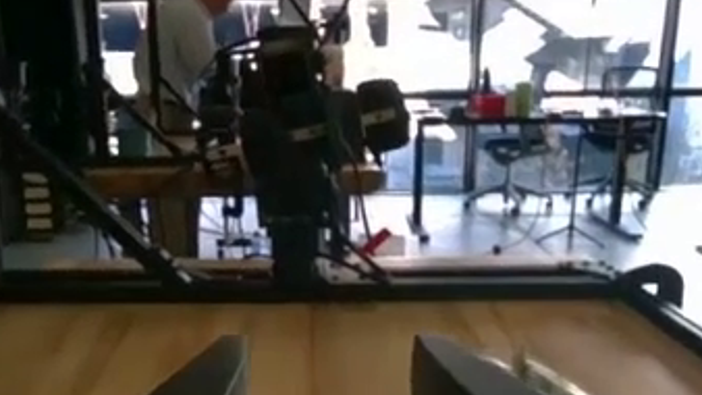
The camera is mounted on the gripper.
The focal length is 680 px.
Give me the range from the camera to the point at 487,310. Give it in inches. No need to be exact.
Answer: About 29in.
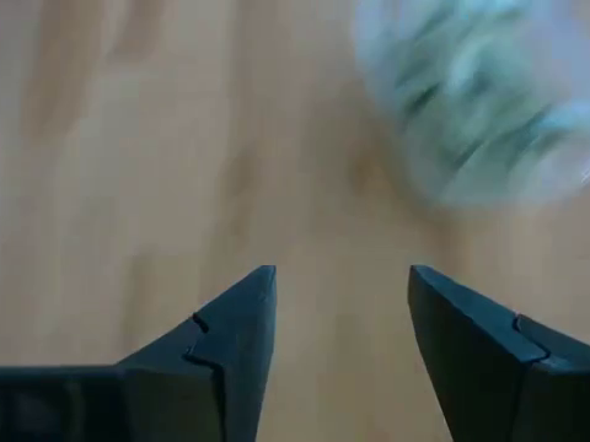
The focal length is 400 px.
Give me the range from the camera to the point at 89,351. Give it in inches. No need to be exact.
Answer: About 8in.
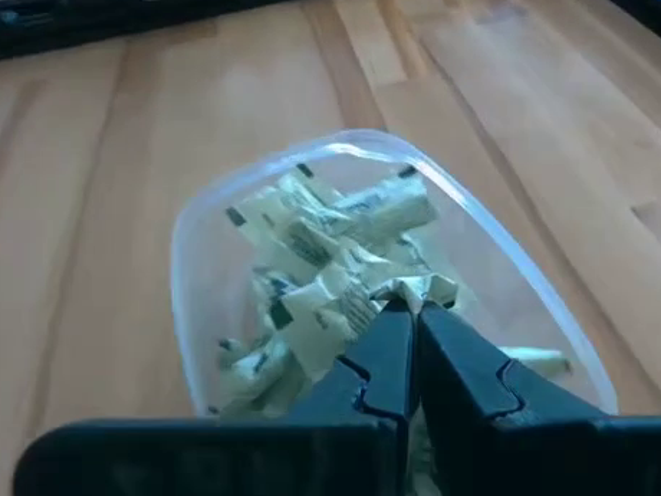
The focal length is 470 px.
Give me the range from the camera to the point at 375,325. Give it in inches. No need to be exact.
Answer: About 4in.
